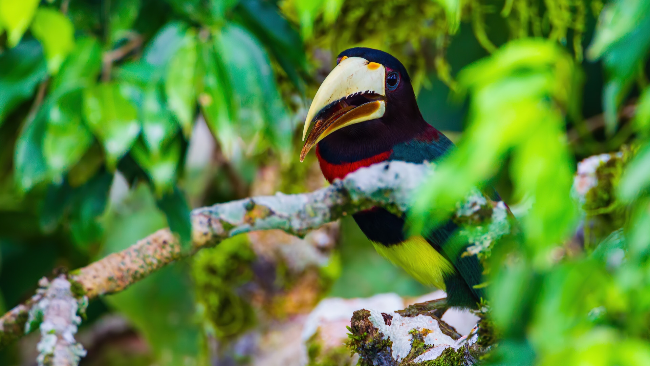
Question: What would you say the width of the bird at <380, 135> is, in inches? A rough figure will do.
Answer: 3

